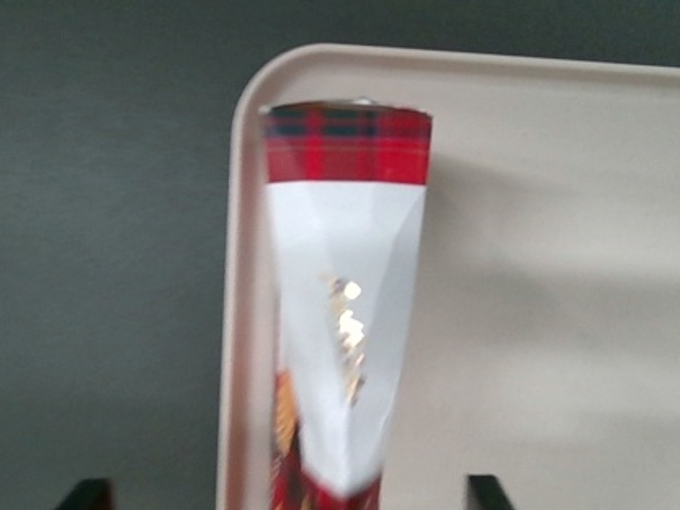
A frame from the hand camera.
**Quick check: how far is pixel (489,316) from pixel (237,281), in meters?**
0.102

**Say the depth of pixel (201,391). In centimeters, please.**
25.9

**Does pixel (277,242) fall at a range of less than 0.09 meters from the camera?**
No.

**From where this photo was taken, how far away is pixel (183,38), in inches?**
9.8

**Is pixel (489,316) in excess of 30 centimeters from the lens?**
No.

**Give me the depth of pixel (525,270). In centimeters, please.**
25.4

